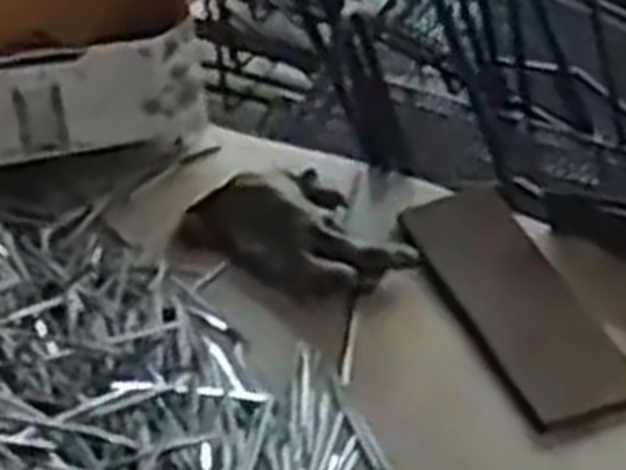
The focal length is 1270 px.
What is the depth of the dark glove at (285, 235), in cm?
98.9
